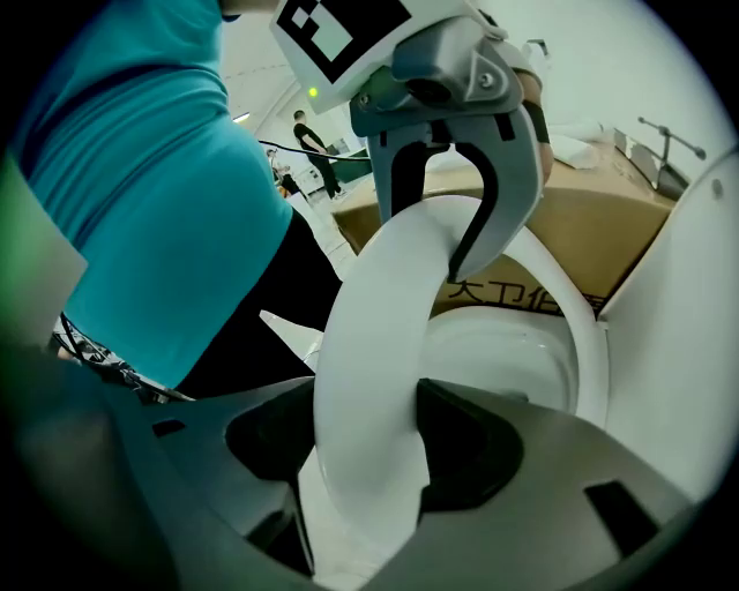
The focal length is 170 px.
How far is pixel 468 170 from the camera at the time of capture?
0.248 meters

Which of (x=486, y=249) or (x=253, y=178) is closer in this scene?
(x=486, y=249)

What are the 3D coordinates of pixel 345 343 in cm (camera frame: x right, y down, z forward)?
(-1.3, 2.4, 8.3)

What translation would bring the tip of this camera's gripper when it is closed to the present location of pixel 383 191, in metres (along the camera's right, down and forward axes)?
(0.016, -0.130, 0.012)

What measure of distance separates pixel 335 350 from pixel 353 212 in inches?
12.54

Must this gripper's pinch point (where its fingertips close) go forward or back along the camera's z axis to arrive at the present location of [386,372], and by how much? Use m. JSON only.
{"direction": "back", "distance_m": 0.022}

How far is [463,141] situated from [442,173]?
0.902ft

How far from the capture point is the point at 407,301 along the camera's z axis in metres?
0.099

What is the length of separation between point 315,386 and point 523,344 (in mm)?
420

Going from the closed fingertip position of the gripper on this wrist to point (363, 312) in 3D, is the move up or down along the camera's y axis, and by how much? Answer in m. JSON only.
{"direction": "up", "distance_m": 0.043}

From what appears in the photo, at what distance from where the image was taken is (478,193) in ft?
0.658

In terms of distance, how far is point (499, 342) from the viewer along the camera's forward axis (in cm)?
32.6

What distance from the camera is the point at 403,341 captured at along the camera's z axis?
3.69 inches

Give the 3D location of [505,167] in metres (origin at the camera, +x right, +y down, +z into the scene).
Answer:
(0.058, -0.055, 0.055)

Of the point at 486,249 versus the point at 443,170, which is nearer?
the point at 486,249

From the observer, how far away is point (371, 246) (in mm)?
103

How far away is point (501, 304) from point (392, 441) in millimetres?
393

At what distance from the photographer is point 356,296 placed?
0.303 ft

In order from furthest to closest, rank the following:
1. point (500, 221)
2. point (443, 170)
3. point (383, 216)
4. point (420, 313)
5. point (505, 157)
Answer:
point (443, 170) > point (383, 216) > point (420, 313) > point (500, 221) > point (505, 157)

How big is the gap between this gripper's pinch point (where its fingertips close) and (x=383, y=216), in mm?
121

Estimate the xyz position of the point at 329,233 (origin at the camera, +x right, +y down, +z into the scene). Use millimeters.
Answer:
(-547, -769, 2133)

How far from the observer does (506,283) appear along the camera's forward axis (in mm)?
298

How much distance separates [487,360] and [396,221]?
38.9cm

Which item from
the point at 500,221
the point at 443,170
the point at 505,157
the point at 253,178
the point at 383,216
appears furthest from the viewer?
the point at 443,170

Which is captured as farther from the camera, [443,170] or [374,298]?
[443,170]

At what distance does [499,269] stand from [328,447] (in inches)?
14.16

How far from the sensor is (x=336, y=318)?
8.7 cm
